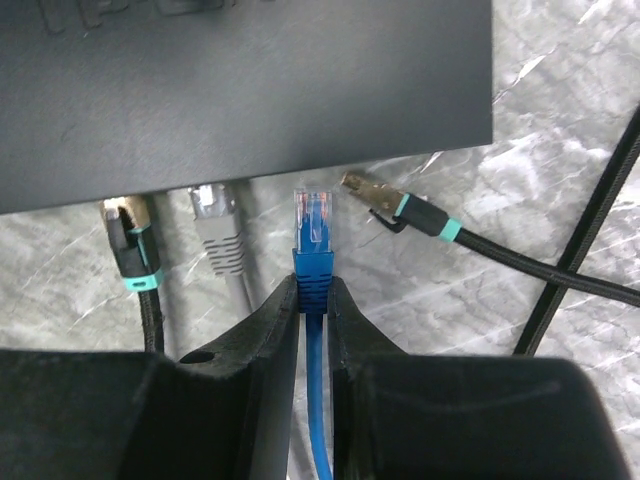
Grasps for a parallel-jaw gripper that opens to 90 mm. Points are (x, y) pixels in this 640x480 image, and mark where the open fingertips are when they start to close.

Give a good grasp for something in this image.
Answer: [[379, 243], [417, 158]]

